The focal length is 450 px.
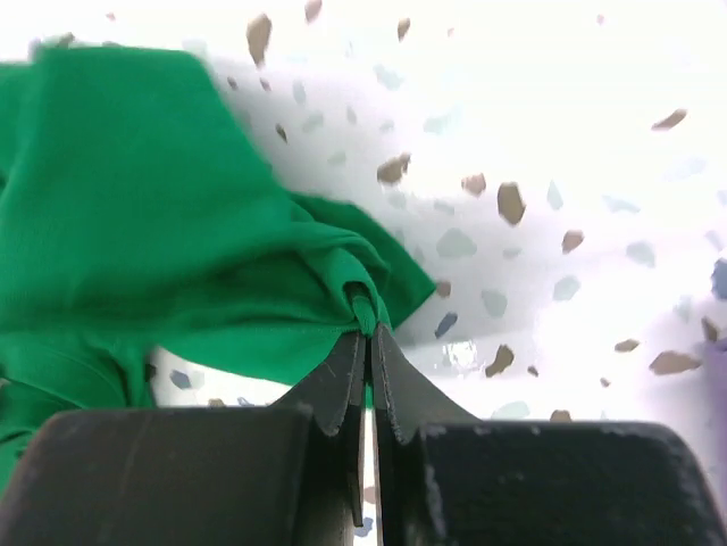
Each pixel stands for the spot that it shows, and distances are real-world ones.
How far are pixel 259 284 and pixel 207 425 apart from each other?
0.183 meters

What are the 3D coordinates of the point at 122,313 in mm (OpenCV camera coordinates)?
(-134, 18, 236)

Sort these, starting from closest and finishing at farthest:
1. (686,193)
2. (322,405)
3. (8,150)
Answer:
(322,405) → (686,193) → (8,150)

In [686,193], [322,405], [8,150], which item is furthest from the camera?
[8,150]

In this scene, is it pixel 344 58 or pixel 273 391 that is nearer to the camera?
pixel 344 58

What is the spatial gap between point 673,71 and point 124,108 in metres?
0.252

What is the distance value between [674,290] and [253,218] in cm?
20.2

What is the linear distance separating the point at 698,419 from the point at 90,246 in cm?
31.0

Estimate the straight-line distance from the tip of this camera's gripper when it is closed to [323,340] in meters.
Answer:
0.045

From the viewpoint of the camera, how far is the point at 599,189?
0.678 ft

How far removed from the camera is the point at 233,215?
0.726 feet

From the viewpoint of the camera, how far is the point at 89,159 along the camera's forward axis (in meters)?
0.216

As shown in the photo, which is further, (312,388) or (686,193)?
(686,193)

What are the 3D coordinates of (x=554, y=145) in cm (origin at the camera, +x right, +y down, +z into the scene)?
(8.5, -6.3, 20.8)

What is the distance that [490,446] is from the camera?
3.2 centimetres

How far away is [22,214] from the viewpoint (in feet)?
0.707

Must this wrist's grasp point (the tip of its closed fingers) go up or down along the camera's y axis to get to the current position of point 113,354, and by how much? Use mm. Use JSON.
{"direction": "down", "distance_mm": 25}

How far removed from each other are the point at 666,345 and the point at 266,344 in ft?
0.622

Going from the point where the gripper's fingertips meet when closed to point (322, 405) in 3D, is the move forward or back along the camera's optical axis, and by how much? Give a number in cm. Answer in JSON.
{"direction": "back", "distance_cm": 6.9}

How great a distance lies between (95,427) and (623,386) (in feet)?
0.787

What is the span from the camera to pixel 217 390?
0.918ft

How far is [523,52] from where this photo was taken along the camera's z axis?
20.4cm

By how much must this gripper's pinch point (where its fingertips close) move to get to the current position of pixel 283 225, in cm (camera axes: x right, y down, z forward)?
(-4.1, -4.3, 6.2)

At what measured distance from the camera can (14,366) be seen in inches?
9.50

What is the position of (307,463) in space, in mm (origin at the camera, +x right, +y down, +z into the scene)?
(-6, 17, 41)

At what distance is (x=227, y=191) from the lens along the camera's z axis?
223 mm
